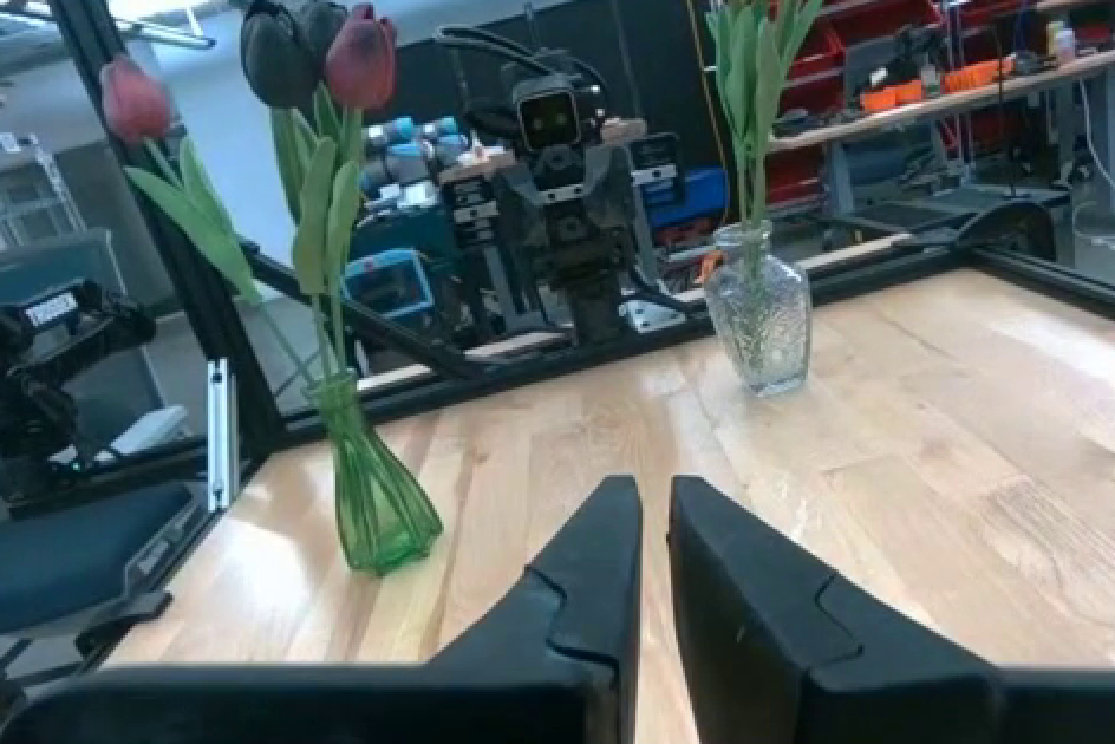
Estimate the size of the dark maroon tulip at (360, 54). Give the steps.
Real span ~ 4.8 cm
Opposite edges: (360, 5), (360, 107)
Span in pixels = 107 - 5 = 102 px
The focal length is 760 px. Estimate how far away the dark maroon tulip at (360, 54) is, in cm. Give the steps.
Depth = focal length * real span / span in pixels = 760 * 4.8 / 102 = 35.8 cm
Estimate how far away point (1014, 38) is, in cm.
404.9
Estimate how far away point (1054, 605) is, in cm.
31.9
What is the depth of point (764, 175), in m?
0.527
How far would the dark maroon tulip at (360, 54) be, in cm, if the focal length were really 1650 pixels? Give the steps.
Depth = focal length * real span / span in pixels = 1650 * 4.8 / 102 = 77.6 cm
